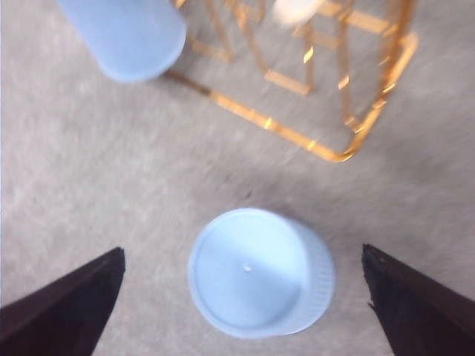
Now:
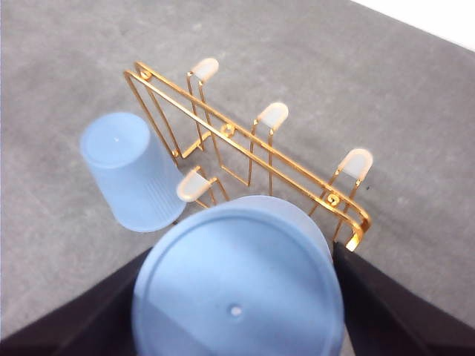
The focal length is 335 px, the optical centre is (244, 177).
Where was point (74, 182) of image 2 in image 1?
[60, 57]
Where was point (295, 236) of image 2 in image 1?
moved
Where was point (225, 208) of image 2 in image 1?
moved
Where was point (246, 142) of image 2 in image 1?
out of view
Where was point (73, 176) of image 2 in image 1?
[58, 51]
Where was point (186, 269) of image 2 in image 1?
moved
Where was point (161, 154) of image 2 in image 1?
out of view
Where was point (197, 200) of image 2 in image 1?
[203, 46]
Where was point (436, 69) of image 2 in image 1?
out of view
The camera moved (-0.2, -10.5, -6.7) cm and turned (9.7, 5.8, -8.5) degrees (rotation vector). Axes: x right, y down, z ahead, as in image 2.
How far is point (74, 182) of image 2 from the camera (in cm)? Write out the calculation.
Same point in image 1: (60, 57)
Lens distortion: small
Without the rotation = (60, 57) rotated by (-9.7, -5.8, 8.5) degrees = (41, 85)
Shift in y = 85 - 182 = -97 px
Pixels from centre = 85 - 177 = -92 px
Depth = (focal length * move down - pixels from centre * move ahead) / shift = (335 * (-10.5) - (-92) * (-6.7)) / (-97) = (-3517.5 - 616.4) / (-97) = -4133.9 / (-97) = 42.6 cm
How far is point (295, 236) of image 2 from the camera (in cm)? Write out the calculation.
Same point in image 1: it moved, so can't triangulate
Depth by eye ~ 8.6 cm
